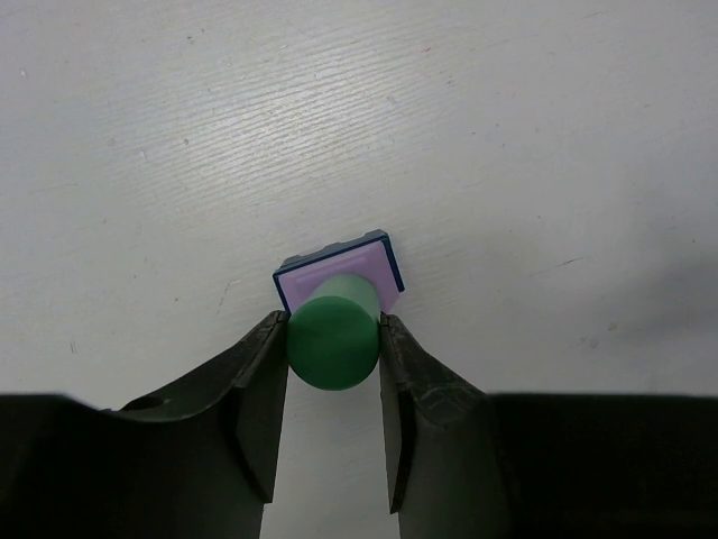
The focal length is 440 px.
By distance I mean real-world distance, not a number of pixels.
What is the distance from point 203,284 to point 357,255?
0.103 metres

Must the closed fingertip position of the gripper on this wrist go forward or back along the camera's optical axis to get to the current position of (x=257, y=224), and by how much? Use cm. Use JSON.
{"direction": "forward", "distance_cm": 10.3}

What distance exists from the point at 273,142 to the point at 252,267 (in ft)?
0.236

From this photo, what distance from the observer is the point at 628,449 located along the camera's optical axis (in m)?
0.031

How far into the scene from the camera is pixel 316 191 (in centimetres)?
25.1

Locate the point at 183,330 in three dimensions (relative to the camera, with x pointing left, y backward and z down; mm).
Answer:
(99, -260, 34)

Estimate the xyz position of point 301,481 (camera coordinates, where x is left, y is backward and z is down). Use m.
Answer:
(0.032, -0.281, 0.133)

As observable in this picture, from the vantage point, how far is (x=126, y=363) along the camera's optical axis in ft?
0.857

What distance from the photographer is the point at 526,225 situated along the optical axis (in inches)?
10.30

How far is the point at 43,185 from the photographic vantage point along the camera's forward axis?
0.794 feet

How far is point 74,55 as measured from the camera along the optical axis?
232 mm

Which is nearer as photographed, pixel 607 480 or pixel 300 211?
pixel 607 480

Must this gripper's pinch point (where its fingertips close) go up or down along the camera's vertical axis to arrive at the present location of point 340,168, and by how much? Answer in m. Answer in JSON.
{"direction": "up", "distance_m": 0.076}

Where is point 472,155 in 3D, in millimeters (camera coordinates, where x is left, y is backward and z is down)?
(-70, -253, -68)

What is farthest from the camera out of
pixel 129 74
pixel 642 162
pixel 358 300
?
pixel 642 162

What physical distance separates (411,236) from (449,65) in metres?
0.097

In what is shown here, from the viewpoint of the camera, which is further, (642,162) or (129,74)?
(642,162)

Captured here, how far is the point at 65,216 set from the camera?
9.66 inches

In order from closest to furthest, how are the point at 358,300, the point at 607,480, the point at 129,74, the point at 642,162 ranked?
the point at 607,480
the point at 358,300
the point at 129,74
the point at 642,162

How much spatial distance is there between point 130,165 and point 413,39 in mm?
171

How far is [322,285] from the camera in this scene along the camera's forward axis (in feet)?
0.547

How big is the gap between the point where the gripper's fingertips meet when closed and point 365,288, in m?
0.035

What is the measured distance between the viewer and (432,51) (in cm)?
24.3

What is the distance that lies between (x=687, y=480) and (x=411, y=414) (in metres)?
0.049

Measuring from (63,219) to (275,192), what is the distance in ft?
0.394

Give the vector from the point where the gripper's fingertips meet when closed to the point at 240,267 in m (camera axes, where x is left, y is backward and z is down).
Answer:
(0.058, -0.107, -0.020)

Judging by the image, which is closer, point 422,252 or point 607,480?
point 607,480
